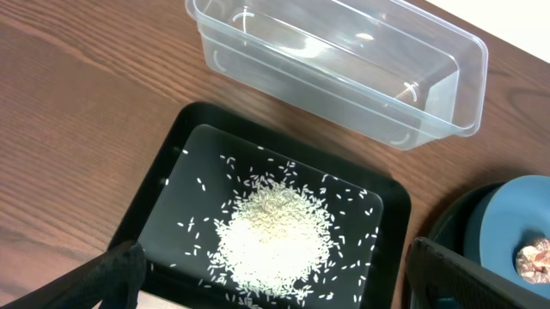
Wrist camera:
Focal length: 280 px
To center on the blue plate near column 509, row 221, the arm must translate right.
Relative to the jaws, the side-to-side position of the black rectangular tray near column 210, row 134 is 0.08 m left.
The z-distance from the camera to the blue plate near column 509, row 221 is 0.36 m.
Along where the gripper points, the separation between its tips and the black rectangular tray near column 210, row 134 is 0.23 m.
